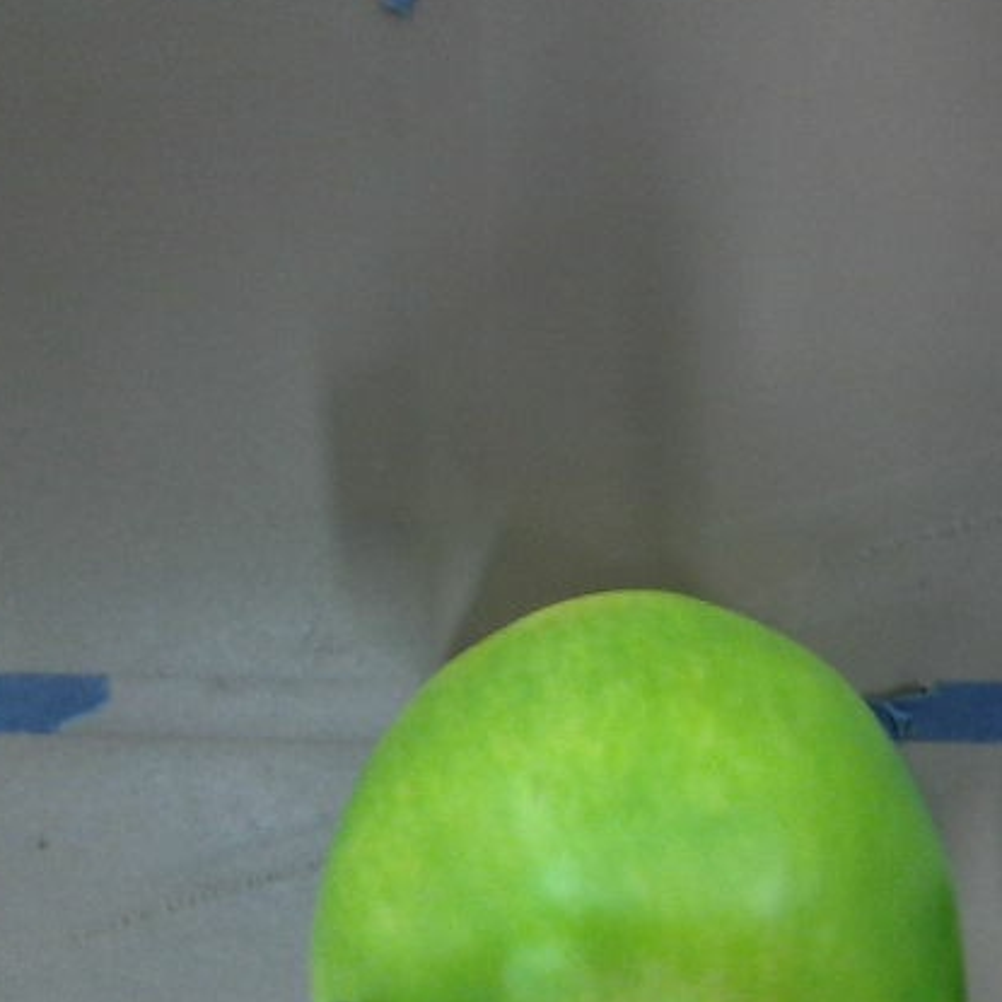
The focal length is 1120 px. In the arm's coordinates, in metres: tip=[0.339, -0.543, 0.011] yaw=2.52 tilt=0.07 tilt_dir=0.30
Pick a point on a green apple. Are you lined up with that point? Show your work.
Green apple: pixel (636, 841)
Going straight down, the gripper lands at: (669, 838)
Error right in the picture: about -0.004 m
Error up in the picture: about 0.025 m
Picture right, in the arm's axes = (cos(yaw), sin(yaw)) = (cos(2.52), sin(2.52)) = (-0.813, 0.582)
Picture up, in the arm's axes = (-sin(yaw), cos(yaw)) = (-0.582, -0.813)
Move = error right * picture right + error up * picture up = -0.004 * (-0.813, 0.582) + 0.025 * (-0.582, -0.813) = (-0.011, -0.023) m
Target = tip + move = (0.339, -0.543) + (-0.011, -0.023) = (0.328, -0.566) m
Distance to move = sqrt((-0.011)^2 + (-0.023)^2) = 0.025 m
Lined up (within 0.02 m)? 0.025 >= 0.02, so no
